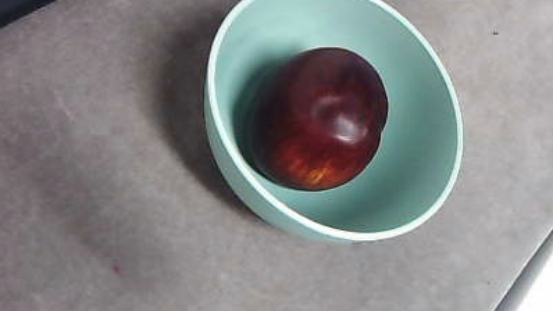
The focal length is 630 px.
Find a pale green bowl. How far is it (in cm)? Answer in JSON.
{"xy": [292, 17], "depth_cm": 29.7}
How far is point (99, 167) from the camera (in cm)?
27.2
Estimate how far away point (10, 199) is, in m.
0.253
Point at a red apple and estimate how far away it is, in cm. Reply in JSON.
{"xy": [317, 121], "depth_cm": 26.5}
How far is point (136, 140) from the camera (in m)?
0.283
